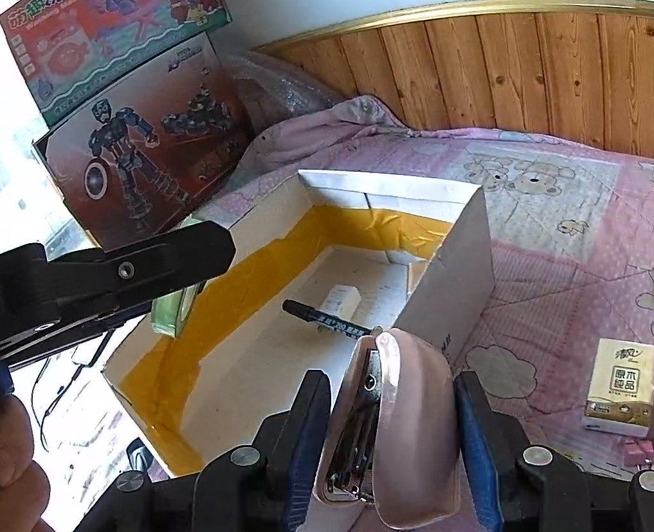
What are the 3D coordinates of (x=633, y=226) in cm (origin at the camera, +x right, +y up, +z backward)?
(34.0, 4.9, -34.6)

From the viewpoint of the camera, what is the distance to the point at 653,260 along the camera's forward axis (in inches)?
11.96

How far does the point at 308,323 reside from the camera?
1.411 feet

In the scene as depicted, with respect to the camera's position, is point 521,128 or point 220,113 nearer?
point 521,128

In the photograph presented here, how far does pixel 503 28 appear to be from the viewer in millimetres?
457

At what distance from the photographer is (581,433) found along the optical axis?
230 millimetres

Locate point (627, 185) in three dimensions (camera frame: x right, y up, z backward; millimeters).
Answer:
(378, 109, -393)

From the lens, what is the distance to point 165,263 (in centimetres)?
11.9

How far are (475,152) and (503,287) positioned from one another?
11.57 inches

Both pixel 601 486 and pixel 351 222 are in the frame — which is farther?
pixel 351 222

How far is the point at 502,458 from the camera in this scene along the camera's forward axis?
0.240 ft

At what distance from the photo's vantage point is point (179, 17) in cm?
70.1

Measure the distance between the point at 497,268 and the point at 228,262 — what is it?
329 millimetres

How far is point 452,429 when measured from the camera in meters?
0.103

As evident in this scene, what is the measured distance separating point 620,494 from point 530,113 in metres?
0.603

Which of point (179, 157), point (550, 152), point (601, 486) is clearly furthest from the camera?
point (179, 157)

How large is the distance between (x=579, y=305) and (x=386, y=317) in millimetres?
192

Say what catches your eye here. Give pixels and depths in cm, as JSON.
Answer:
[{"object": "pink stapler", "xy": [404, 431], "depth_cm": 9.9}, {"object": "pink binder clip", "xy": [645, 451], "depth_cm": 18.6}, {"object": "tissue pack", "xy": [620, 386], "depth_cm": 21.8}, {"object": "pink bed", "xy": [648, 242], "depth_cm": 32.1}]
